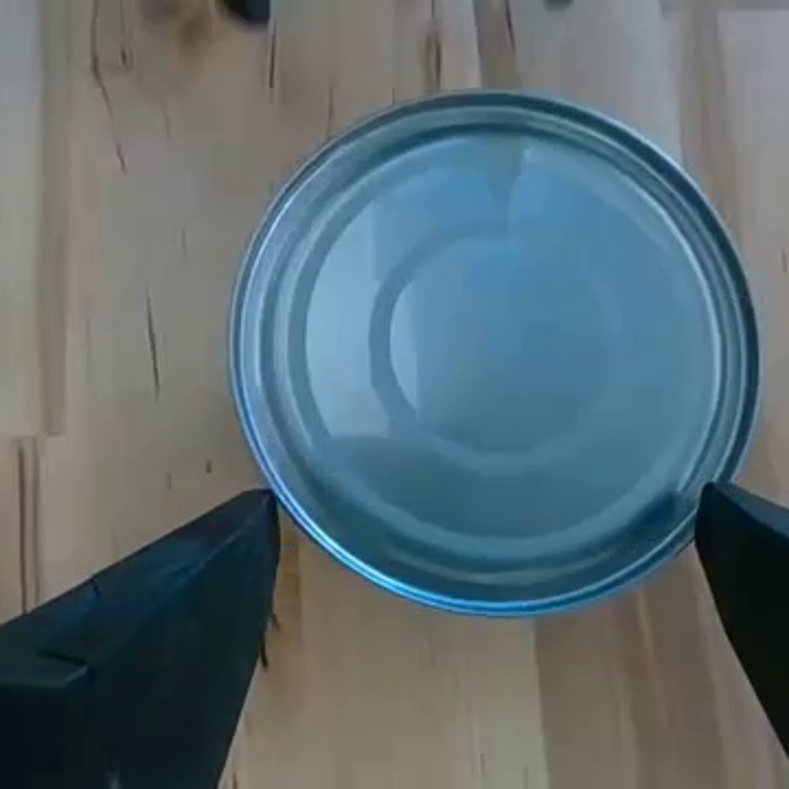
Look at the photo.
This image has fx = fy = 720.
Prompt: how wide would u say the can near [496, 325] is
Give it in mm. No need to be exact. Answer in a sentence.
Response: For the can near [496, 325], the width is 85 mm.

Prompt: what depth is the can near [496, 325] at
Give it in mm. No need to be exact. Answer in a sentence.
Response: From where the picture was taken, the can near [496, 325] is about 117 mm away.

